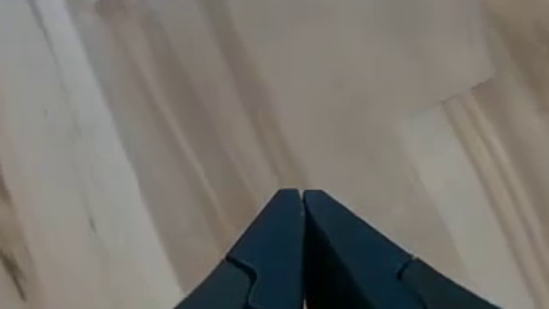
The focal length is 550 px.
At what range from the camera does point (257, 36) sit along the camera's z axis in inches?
7.53

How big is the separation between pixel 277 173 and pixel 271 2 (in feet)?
0.202

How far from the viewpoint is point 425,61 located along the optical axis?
188 mm

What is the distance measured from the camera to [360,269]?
2.88 inches

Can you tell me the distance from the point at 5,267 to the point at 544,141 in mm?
188

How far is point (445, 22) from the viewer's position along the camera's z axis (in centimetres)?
18.9

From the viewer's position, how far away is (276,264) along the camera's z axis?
7.4 cm

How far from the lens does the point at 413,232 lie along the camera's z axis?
182mm

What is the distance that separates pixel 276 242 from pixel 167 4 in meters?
0.138

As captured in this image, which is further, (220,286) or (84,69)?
(84,69)

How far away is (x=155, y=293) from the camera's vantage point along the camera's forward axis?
0.604 feet

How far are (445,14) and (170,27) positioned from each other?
0.321 feet

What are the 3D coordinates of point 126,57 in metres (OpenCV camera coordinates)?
(-0.054, -0.035, 0.193)

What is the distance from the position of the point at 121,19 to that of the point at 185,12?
0.078 feet

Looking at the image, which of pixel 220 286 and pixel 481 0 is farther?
pixel 481 0

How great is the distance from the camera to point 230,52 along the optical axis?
19.1 cm

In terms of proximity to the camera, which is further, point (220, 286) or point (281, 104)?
point (281, 104)

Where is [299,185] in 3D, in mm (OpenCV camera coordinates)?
(8, 10, 186)

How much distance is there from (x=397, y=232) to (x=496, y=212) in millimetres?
33

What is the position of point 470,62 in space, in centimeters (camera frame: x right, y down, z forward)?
(6.7, -3.2, 18.7)

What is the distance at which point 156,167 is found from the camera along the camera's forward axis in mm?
188
